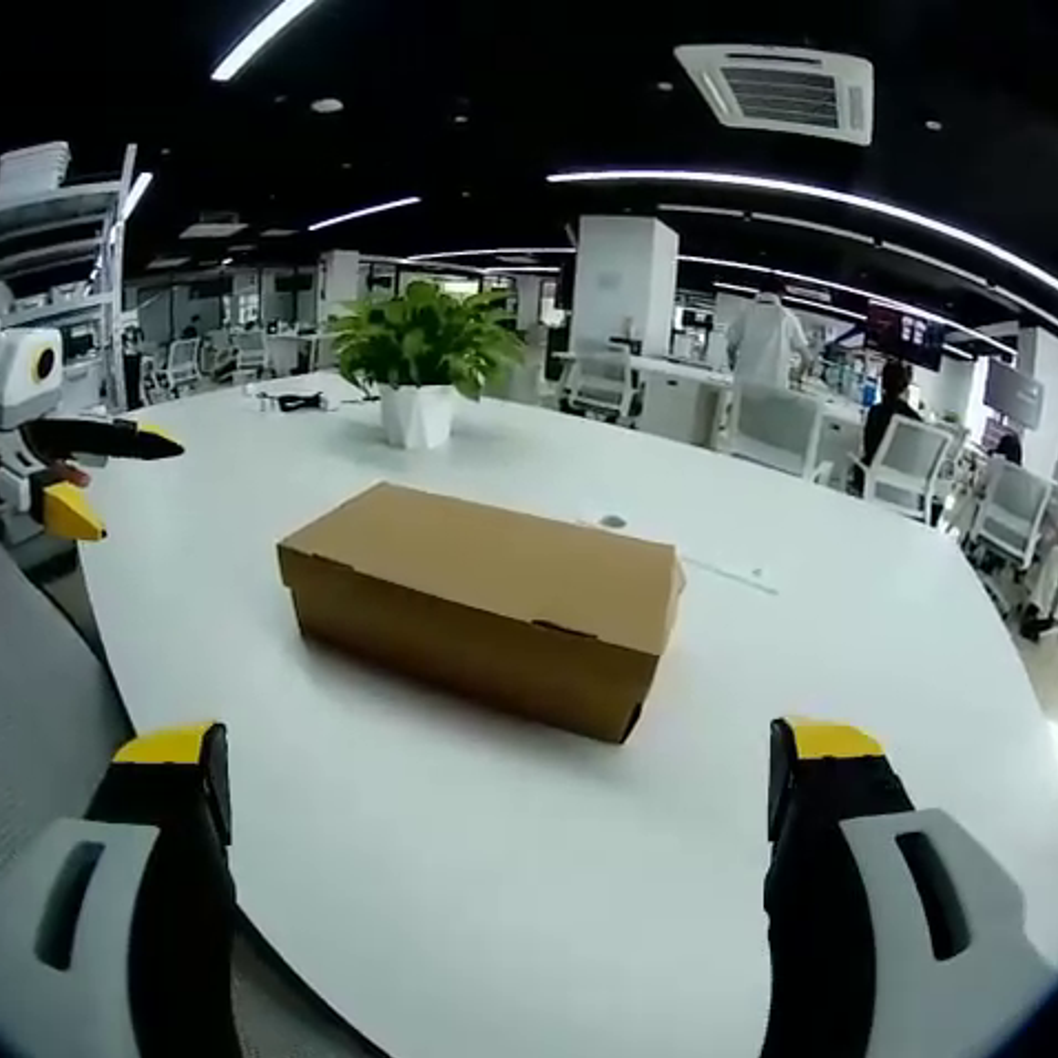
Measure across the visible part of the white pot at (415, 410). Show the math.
Real size ≈ 13.6 cm
Edge pixels: (384, 417), (452, 417)
Size in pixels = 452 - 384 = 68 px
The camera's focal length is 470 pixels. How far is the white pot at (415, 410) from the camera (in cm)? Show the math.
Depth = focal length · real size / size in pixels = 470 · 13.6 / 68 = 94.0 cm
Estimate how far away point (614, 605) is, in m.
0.307
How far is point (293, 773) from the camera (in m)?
0.259
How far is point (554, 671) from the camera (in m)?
0.296
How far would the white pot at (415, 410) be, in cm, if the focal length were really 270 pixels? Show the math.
Depth = focal length · real size / size in pixels = 270 · 13.6 / 68 = 54.0 cm
